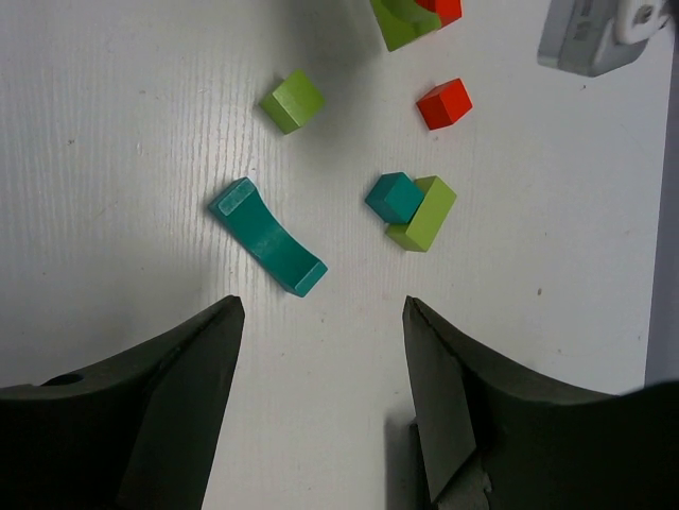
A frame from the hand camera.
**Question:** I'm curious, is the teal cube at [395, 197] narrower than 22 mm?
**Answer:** no

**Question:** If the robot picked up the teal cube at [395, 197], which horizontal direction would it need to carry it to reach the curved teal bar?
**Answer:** left

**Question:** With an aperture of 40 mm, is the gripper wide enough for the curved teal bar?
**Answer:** yes

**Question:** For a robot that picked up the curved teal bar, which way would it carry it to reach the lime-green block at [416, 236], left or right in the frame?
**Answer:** right

